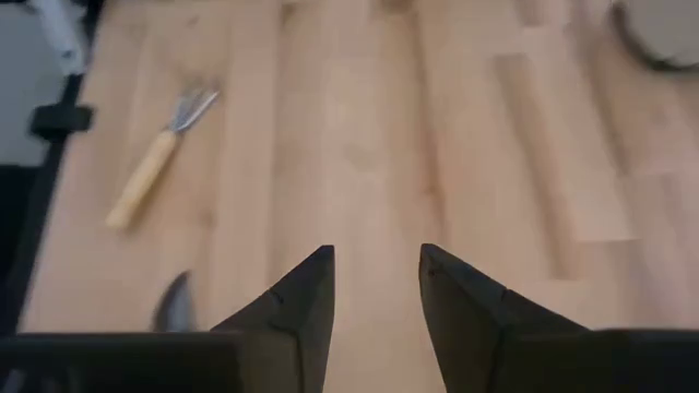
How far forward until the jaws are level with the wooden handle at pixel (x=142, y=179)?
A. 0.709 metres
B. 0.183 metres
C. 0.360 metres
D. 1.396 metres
B
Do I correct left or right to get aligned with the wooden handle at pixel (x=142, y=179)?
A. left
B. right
A
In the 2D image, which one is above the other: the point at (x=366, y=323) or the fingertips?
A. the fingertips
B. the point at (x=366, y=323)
A
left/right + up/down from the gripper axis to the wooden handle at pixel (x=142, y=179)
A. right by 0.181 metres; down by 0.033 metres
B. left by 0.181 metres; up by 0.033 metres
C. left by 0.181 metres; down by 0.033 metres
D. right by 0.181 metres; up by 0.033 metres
C
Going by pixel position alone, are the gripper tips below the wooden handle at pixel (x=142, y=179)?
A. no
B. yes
B
